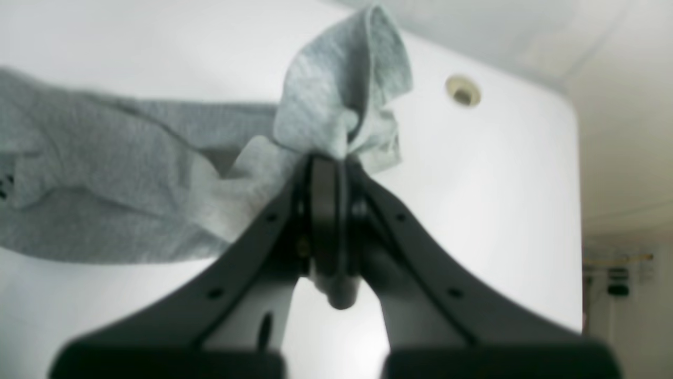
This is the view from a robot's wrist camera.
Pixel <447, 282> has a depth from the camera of 6.1 centimeters.
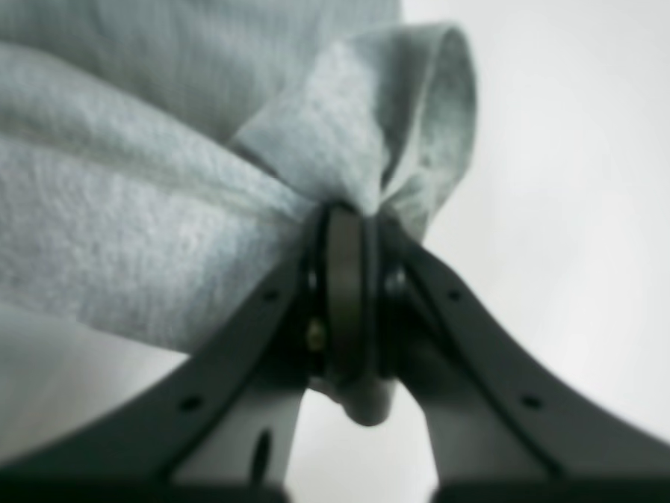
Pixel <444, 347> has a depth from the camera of 7.2 centimeters.
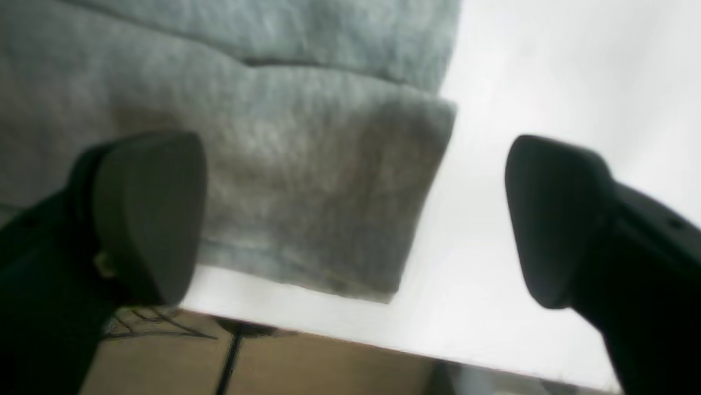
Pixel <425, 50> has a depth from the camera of 14.1 centimeters.
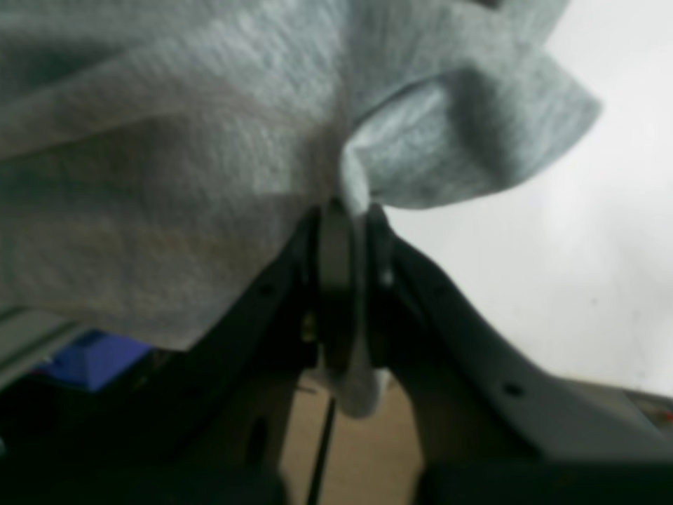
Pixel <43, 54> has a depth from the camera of 12.0 centimeters.
